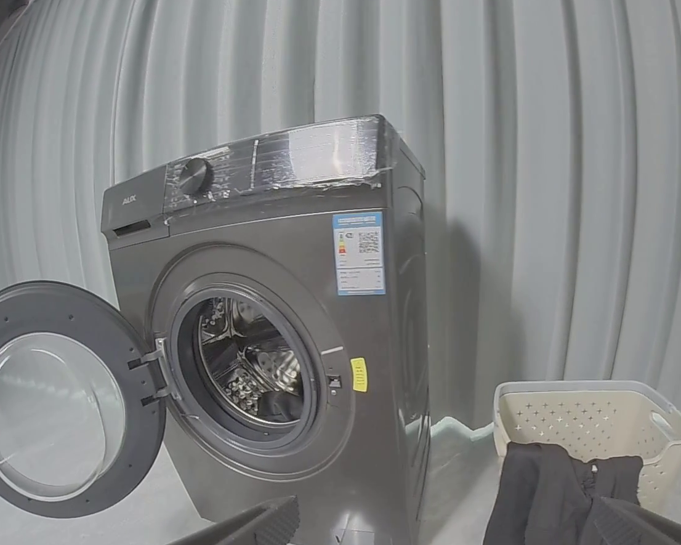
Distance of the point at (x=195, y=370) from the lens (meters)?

roughly 0.67 m

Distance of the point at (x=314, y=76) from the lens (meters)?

roughly 1.05 m

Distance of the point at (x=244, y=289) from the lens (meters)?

roughly 0.53 m

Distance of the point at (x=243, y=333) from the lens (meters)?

roughly 0.93 m

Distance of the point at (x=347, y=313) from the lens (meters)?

roughly 0.46 m

